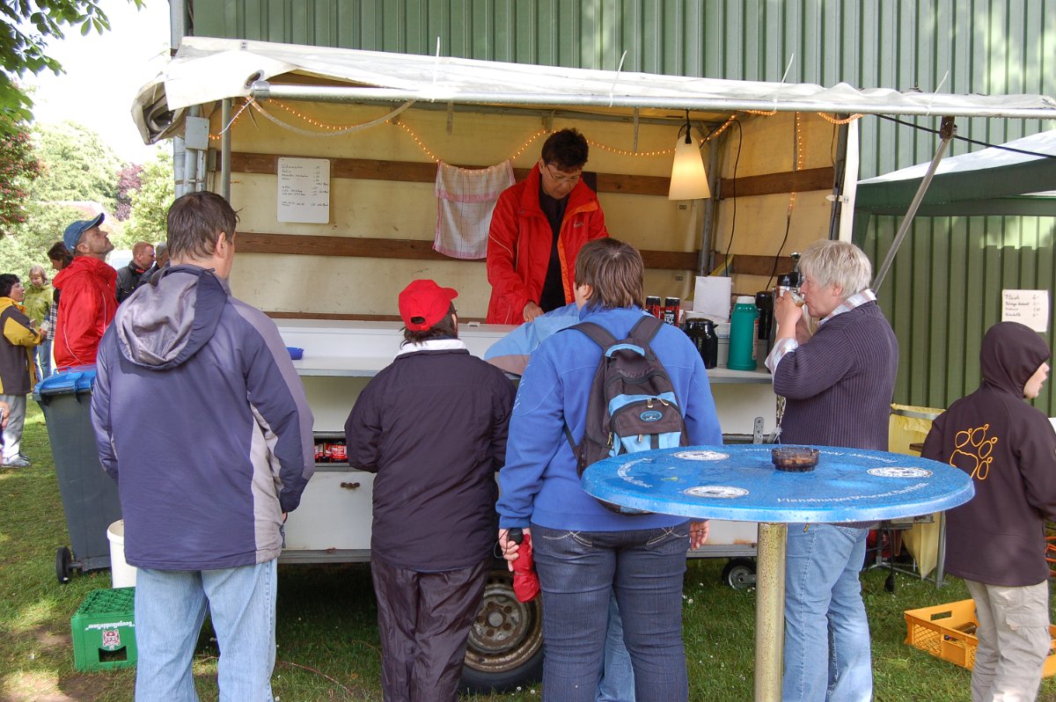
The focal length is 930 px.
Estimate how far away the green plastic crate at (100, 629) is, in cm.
411.7
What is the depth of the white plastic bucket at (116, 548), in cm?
427.3
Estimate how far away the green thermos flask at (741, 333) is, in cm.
430.5
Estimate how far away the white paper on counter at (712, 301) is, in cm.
486.3
